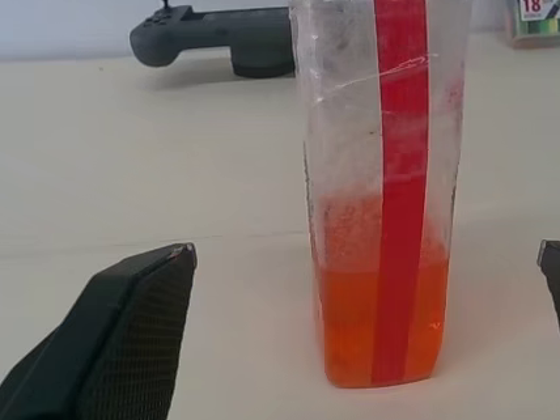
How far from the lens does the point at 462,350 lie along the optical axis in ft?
0.591

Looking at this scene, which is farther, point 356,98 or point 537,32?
point 537,32

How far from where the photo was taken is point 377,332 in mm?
158

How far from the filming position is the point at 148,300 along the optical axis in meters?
0.080

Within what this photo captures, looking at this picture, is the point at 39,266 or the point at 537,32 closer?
the point at 39,266

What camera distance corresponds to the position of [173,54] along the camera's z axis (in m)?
0.442

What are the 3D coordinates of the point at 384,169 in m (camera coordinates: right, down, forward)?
(0.028, -0.011, 0.135)

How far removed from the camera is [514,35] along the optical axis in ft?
1.631

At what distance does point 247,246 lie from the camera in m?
0.246

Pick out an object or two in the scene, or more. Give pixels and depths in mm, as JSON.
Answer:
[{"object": "drink", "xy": [382, 325], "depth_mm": 157}, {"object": "red label strip", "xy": [397, 107], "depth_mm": 128}]

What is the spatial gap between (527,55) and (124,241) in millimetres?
423

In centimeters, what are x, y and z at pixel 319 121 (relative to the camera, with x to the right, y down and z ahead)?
(1.0, -2.3, 13.3)

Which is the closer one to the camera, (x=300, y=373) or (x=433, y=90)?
(x=433, y=90)

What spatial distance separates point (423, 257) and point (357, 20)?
69mm

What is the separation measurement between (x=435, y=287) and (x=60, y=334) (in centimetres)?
11.3

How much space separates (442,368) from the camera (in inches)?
6.85

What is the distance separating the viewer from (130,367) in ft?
0.236
